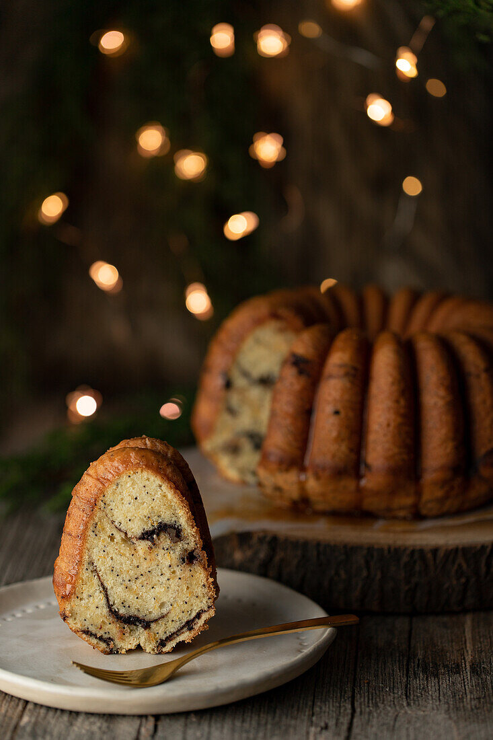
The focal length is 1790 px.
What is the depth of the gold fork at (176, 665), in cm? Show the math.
Edge pixels: (86, 674), (357, 623)
True span ≈ 13.7 cm
Span in pixels = √((357 − 86)² + (674 − 623)²) = 276 px
Distance from the camera = focal length × true span ÷ span in pixels = 1790 × 13.7 ÷ 276 = 88.9 cm
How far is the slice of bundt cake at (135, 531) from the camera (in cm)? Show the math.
Edge pixels: (143, 436), (143, 650)
True span ≈ 10.9 cm
Span in pixels = 650 − 436 = 214 px
Distance from the camera = focal length × true span ÷ span in pixels = 1790 × 10.9 ÷ 214 = 91.2 cm
